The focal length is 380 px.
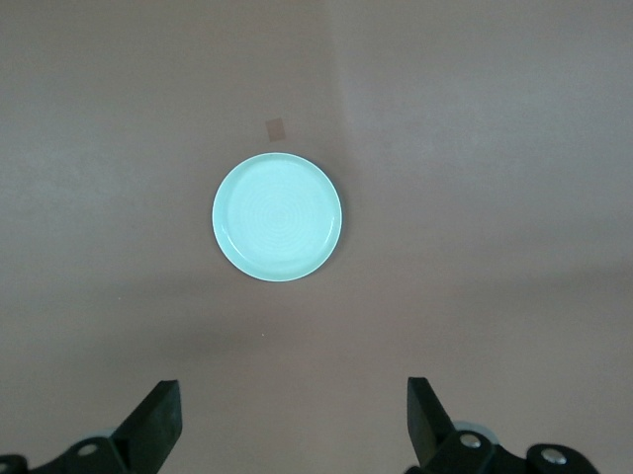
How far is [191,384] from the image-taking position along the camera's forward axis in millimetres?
595

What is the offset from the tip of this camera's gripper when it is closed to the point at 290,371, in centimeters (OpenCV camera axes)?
(-3.5, 14.0, 42.9)

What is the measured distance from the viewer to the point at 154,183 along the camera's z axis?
21.82 inches

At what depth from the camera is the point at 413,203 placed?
56.1 centimetres

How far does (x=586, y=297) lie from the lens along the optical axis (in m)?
0.581

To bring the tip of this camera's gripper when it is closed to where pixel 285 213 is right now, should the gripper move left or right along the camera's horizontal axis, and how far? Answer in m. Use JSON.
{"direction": "left", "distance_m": 0.039}

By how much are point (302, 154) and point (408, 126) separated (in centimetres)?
15.8

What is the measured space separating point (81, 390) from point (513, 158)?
2.441 feet

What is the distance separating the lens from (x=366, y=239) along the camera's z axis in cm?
56.8

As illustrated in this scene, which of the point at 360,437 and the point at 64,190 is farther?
the point at 360,437

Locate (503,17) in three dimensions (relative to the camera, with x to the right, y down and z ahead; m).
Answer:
(0.257, -0.313, 0.529)

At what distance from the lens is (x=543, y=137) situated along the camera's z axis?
548 millimetres

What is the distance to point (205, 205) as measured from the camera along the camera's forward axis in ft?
1.836

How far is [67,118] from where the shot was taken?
1.773 ft

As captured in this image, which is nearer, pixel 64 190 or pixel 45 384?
pixel 64 190

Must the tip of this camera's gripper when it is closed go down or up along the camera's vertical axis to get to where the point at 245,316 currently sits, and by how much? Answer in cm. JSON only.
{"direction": "down", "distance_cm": 5.2}

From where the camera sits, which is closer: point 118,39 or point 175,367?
point 118,39

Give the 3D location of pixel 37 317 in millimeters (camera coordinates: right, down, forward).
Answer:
(-430, 116, 578)

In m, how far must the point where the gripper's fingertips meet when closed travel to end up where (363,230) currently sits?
0.416

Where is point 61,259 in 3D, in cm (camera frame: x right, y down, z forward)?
(-38.4, 2.7, 56.7)

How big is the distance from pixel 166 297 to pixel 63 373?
0.206 metres

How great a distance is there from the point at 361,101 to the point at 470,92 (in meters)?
0.155

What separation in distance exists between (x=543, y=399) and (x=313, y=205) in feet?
1.566

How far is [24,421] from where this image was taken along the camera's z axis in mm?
599

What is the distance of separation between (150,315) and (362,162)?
15.41 inches
